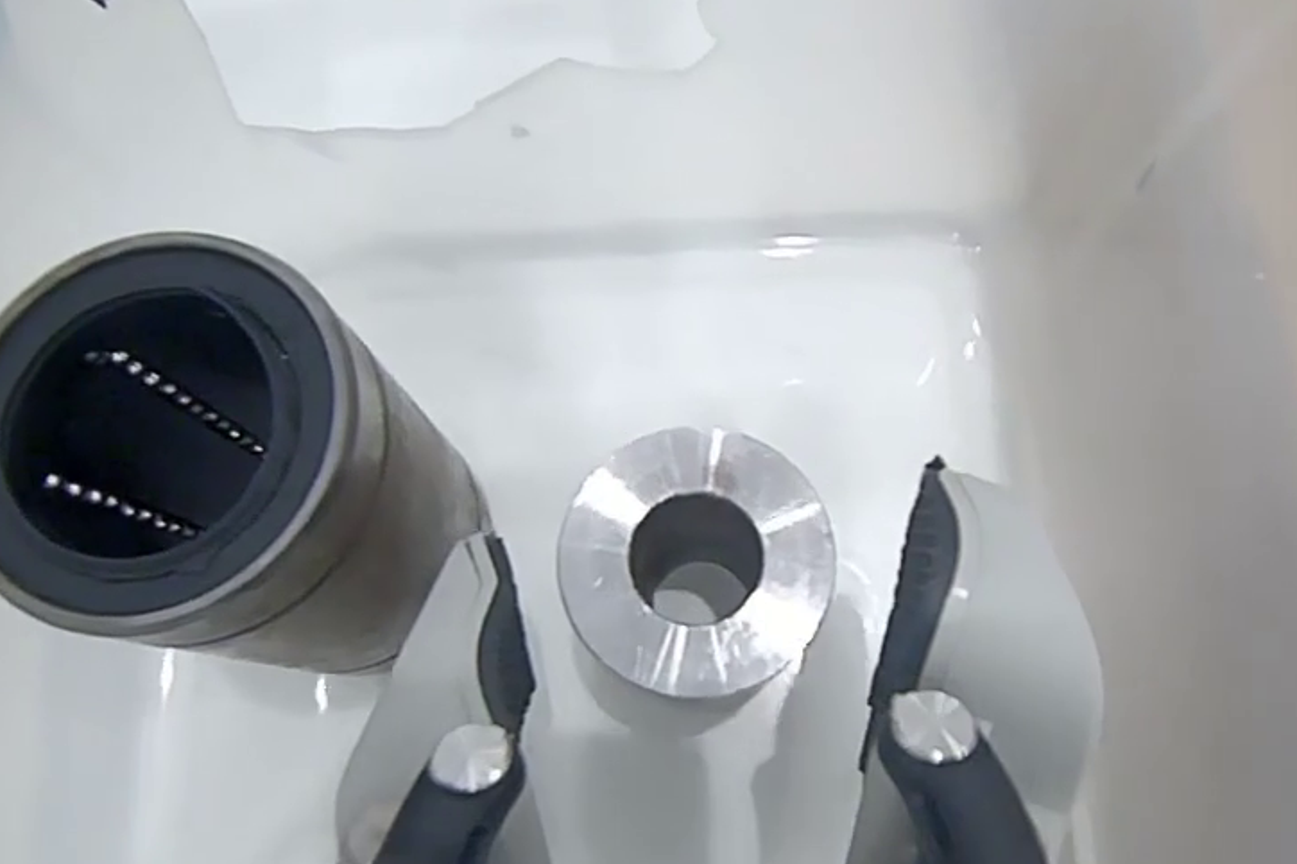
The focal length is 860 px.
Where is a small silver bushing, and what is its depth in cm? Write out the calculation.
Position in the image: (615, 542)
Opposite edges: (576, 498), (818, 630)
Apparent size = √((818 - 576)² + (630 - 498)²) = 276 px
Actual size ≈ 3.8 cm
Distance = focal length × actual size / apparent size = 860 × 3.8 / 276 = 11.8 cm
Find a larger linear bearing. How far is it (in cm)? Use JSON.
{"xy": [335, 484], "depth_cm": 10.1}
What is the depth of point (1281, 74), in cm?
9.5
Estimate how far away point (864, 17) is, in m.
0.13
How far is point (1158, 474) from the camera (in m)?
0.13
